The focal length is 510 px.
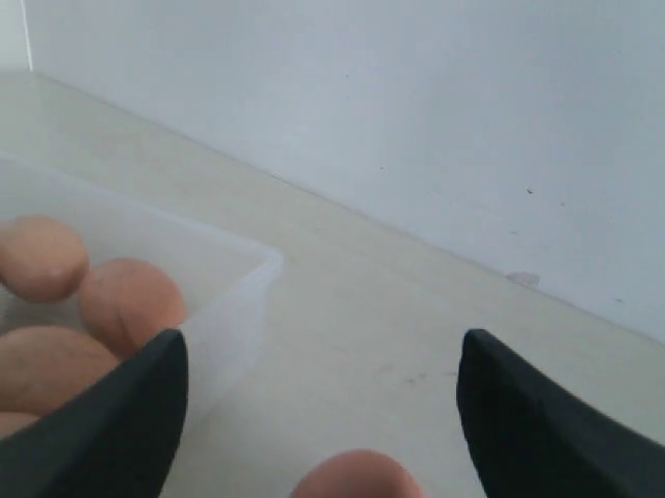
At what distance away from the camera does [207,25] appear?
20.56 inches

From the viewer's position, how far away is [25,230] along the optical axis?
0.265 meters

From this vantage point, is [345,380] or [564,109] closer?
[345,380]

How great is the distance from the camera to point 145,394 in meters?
0.093

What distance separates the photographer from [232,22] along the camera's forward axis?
1.630ft

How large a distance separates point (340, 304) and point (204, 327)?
14.4 cm

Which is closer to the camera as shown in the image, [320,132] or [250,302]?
[250,302]

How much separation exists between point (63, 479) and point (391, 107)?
371 millimetres

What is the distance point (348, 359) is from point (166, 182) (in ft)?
0.939

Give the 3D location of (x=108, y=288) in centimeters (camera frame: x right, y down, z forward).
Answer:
(-10.0, 2.7, 23.3)

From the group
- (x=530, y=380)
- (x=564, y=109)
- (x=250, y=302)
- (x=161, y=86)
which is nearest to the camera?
(x=530, y=380)

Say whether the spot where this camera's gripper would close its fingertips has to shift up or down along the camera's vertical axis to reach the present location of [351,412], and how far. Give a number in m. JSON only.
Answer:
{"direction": "down", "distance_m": 0.055}

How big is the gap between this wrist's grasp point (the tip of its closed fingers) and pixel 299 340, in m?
0.170

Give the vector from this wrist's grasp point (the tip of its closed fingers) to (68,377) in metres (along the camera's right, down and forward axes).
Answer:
(-0.093, 0.021, 0.065)

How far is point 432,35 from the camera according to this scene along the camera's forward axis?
1.196 ft

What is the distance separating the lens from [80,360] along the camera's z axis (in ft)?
0.627

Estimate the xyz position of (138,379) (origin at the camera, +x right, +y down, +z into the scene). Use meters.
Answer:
(-0.034, 0.027, 0.091)

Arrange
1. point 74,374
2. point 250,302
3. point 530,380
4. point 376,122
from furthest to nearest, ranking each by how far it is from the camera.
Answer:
point 376,122 → point 250,302 → point 74,374 → point 530,380

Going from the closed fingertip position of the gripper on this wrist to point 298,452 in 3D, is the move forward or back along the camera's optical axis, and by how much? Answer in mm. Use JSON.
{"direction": "forward", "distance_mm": 96}

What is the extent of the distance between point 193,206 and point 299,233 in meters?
0.097

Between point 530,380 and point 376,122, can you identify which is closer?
point 530,380

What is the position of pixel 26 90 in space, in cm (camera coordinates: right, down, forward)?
(-43.2, -19.6, 73.5)

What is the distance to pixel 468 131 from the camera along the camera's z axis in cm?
36.7

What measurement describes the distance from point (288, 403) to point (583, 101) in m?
0.246

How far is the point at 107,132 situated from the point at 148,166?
0.129 m

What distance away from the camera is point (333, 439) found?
225mm

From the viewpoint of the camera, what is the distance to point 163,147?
573mm
